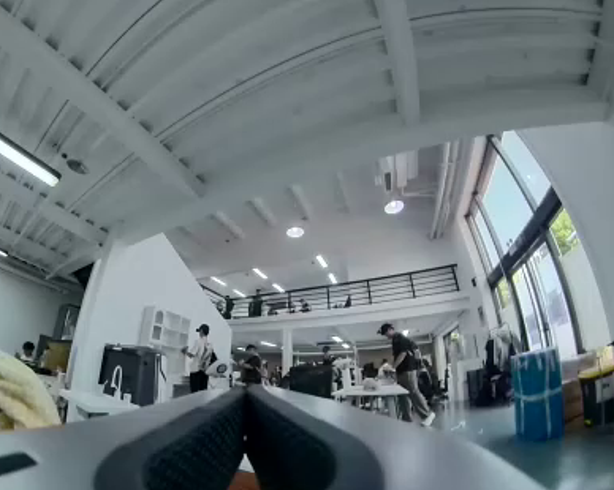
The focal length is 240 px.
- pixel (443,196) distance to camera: 593 centimetres
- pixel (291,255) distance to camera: 764 centimetres
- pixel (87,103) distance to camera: 115 centimetres
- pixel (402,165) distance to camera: 557 centimetres
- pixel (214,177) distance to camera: 220 centimetres
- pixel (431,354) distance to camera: 741 centimetres
